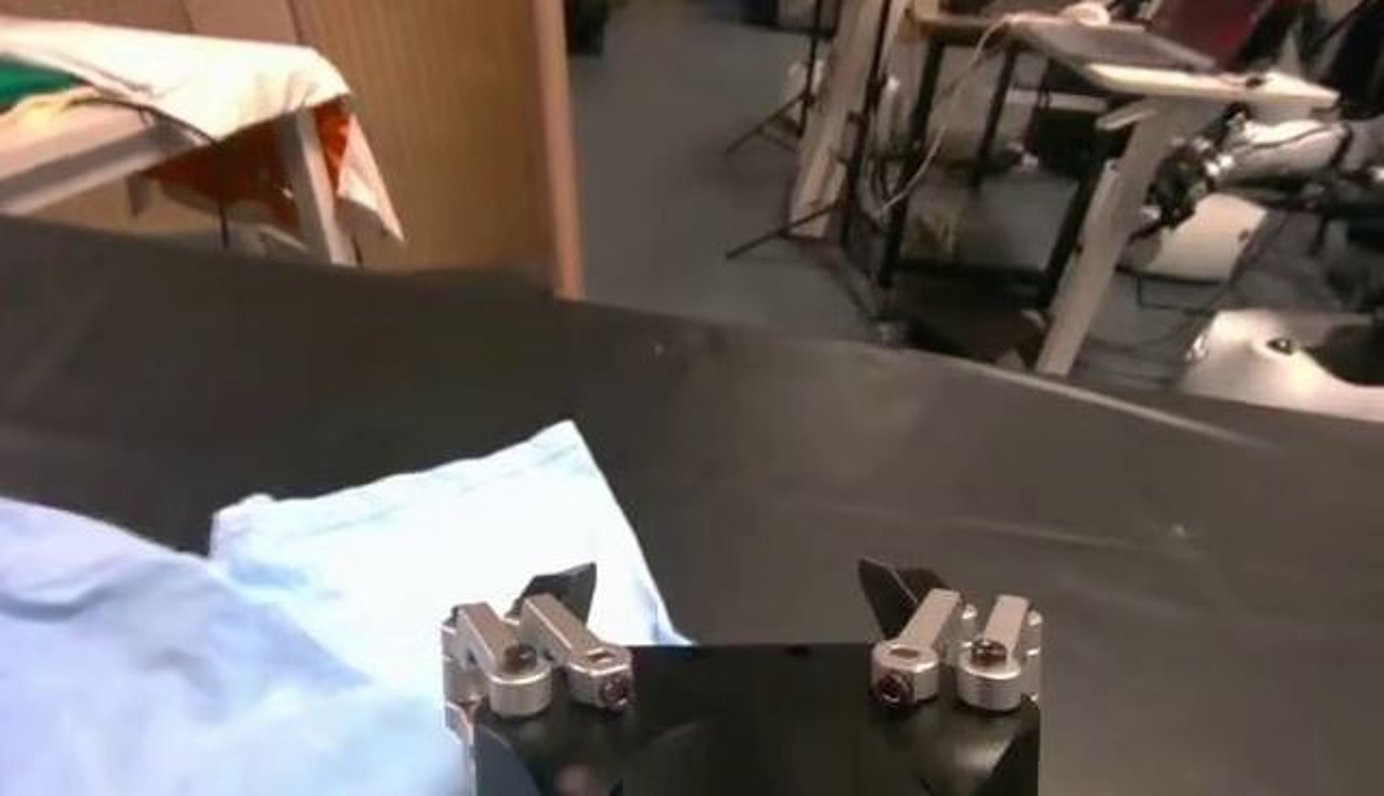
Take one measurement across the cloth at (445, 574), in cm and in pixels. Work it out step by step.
True span ≈ 13.8 cm
Opposite edges: (286, 613), (630, 530)
Span in the image = √((630 - 286)² + (613 - 530)²) = 354 px
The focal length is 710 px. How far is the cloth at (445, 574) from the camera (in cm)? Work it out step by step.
Depth = focal length · true span / span in the image = 710 · 13.8 / 354 = 27.7 cm
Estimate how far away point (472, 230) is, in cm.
189.2
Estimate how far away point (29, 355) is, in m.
0.398
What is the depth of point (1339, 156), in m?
1.430
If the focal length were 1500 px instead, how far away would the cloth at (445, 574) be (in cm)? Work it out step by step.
Depth = focal length · true span / span in the image = 1500 · 13.8 / 354 = 58.5 cm
